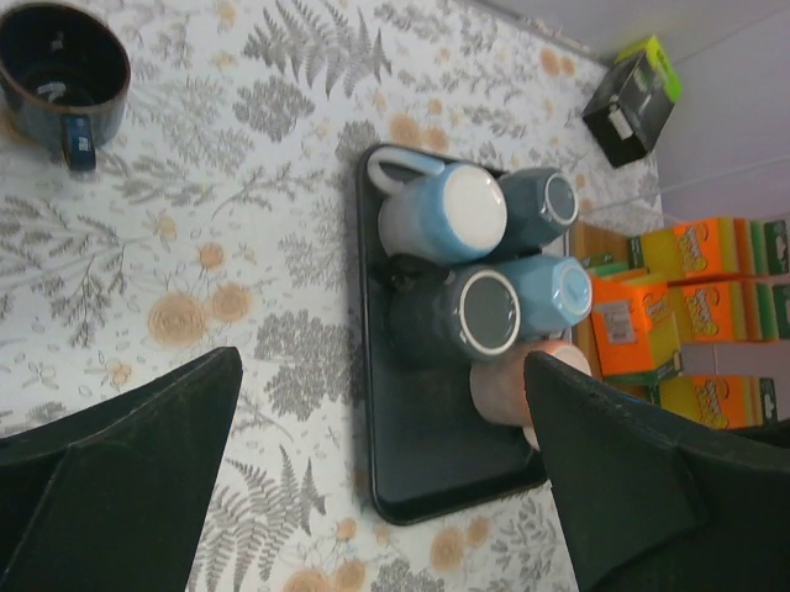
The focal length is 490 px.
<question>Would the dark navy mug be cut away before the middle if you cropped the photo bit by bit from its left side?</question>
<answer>Yes.</answer>
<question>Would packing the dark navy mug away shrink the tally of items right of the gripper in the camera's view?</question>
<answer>No.</answer>
